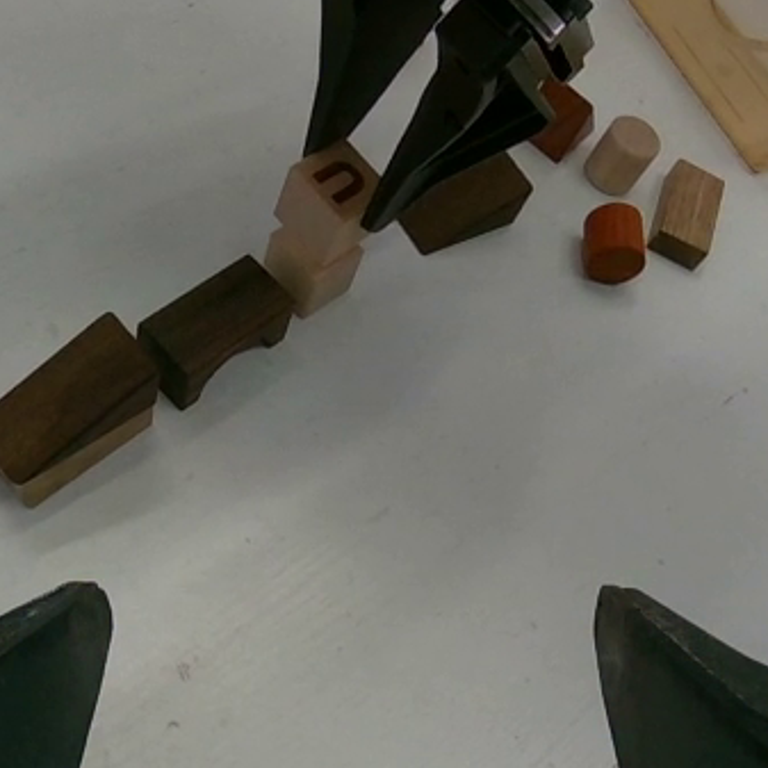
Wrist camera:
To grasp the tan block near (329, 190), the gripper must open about 41 millimetres.
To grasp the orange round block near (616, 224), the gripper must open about 29 millimetres.
